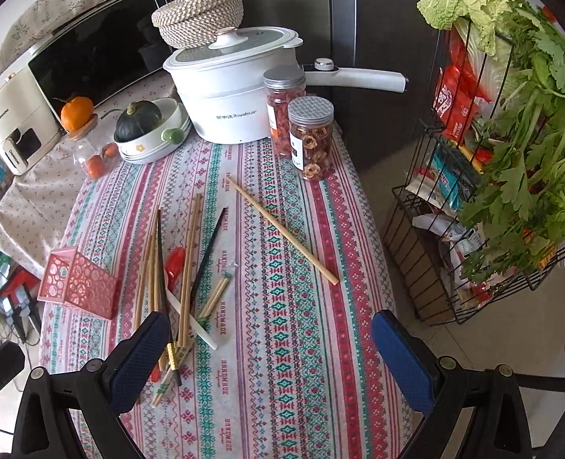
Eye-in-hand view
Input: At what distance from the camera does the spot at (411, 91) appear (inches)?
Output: ~23 in.
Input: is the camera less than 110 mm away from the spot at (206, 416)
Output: No.
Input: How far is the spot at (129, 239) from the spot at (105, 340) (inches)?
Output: ~6 in.
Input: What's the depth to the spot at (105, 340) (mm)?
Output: ~247 mm.
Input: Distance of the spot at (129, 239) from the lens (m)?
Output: ~0.33 m.
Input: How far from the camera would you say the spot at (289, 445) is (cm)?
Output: ~17 cm.
